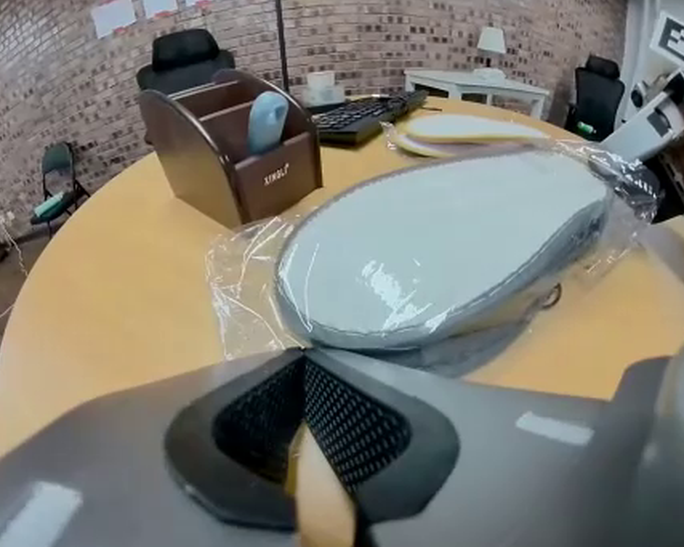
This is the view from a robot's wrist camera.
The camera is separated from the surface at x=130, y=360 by 11.4 centimetres.
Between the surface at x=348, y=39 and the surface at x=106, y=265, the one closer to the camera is the surface at x=106, y=265.
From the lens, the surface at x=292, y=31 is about 100.5 centimetres away.
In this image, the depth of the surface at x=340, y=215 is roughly 14.8 centimetres.
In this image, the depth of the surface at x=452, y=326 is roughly 10.1 centimetres.
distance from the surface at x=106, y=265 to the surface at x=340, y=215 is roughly 22.4 centimetres
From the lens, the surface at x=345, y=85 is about 134.7 centimetres away.
